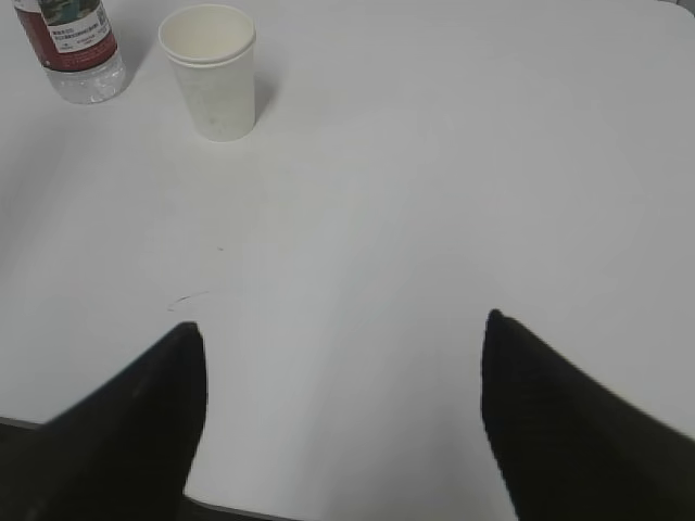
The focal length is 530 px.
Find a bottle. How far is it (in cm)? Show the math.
Location: (68, 32)
Endpoints: (38, 58), (111, 31)
Apparent span = sqrt((111 - 38)**2 + (58 - 31)**2) = 78 px
Physical span ~ 6.2 cm
Depth = focal length * physical span / apparent span = 530 * 6.2 / 78 = 42.1 cm
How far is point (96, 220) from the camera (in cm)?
41.2
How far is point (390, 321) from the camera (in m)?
0.364
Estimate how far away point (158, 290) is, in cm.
37.6
